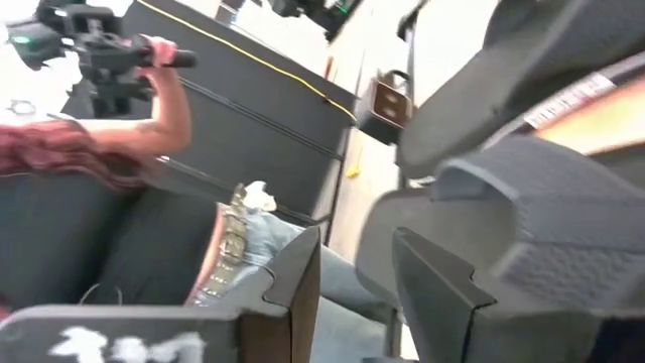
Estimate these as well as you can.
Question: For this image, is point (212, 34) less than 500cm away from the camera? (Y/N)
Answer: Y

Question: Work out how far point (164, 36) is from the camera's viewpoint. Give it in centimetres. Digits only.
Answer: 210.7

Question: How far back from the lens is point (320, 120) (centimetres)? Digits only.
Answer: 242.7

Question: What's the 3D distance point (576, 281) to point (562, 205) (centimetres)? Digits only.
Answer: 2.5

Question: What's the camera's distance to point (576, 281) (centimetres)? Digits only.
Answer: 10.5

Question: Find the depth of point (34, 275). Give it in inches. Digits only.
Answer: 18.0

